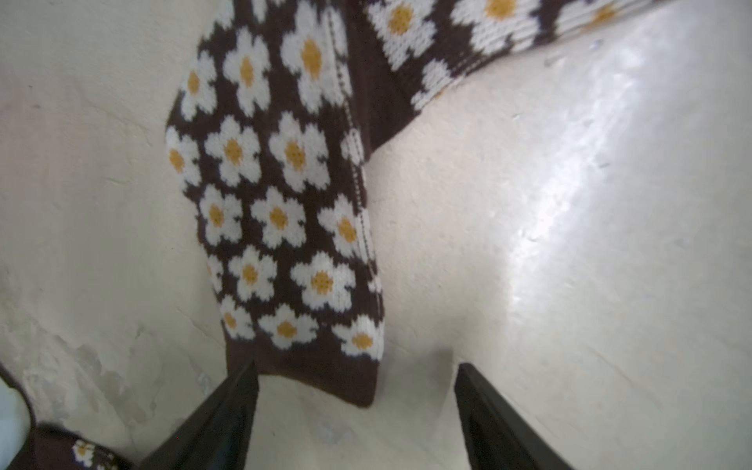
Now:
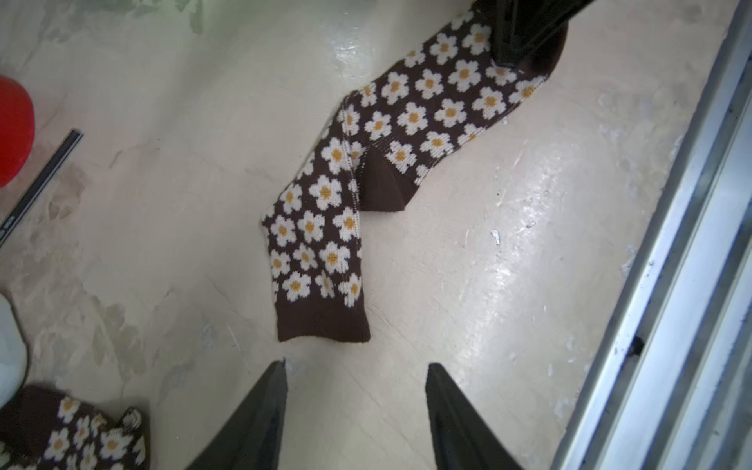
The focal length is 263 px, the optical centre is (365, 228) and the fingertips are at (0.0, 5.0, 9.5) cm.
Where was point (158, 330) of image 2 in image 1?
[145, 377]
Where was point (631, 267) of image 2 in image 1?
out of view
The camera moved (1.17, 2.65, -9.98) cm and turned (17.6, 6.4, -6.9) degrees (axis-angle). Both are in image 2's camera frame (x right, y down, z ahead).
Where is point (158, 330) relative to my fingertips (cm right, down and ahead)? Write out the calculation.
Match in image 1: (145, 377)
Lens distortion: small
Without the rotation = (145, 377) rotated by (-17.6, -6.4, 6.9) degrees = (-16, 499)
Shift in x = -16 − 158 = -174 px
Pixels from centre = -16 − 365 = -381 px
Depth = (focal length × move right − pixels from centre × move ahead) ÷ shift = (263 × 1.17 − (-381) × (-9.98)) ÷ (-174) = (307.71 − 3802.38) ÷ (-174) = -3494.67 ÷ (-174) = 20.1 cm
Right of the camera ≈ -15.7 cm
Down from the camera ≈ 7.3 cm
Offset = (right, down, depth) − fingertips = (-15.7, 7.3, 20.1) − (0.0, 5.0, 9.5) = (-15.7, 2.3, 10.6) cm
Between the fingers? no
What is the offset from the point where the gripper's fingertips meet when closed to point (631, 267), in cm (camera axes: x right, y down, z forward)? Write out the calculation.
Match in image 1: out of view, so can't triangulate
Depth by eye ≈ 16.6 cm
Right of the camera ≈ 16.9 cm
Down from the camera ≈ 2.3 cm
Offset = (right, down, depth) − fingertips = (16.9, 2.3, 16.6) − (0.0, 5.0, 9.5) = (16.9, -2.7, 7.1) cm
Between the fingers? no
